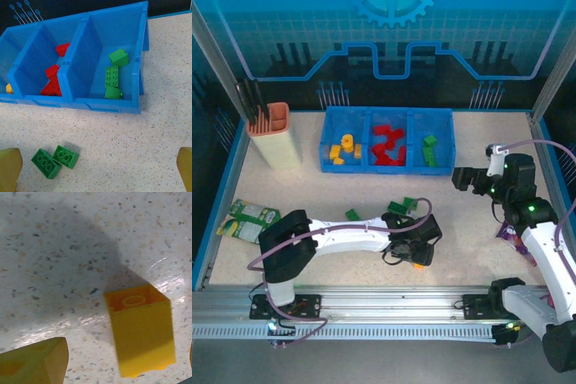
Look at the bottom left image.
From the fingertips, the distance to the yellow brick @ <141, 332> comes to 1 cm.
